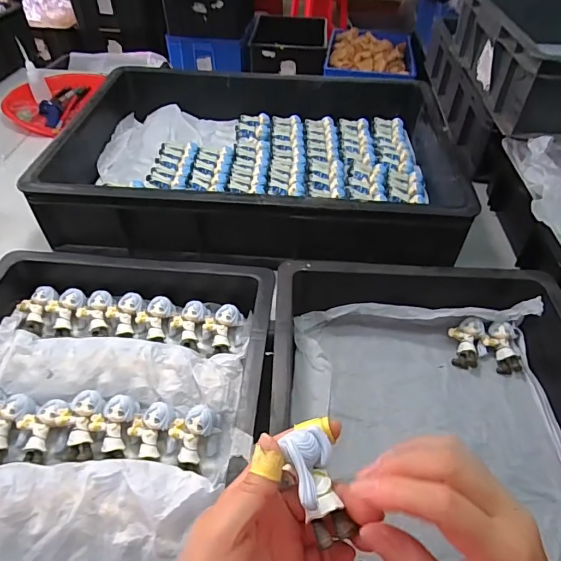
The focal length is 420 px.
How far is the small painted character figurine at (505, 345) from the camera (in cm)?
50.0
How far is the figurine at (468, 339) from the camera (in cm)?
50.7
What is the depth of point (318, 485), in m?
0.226
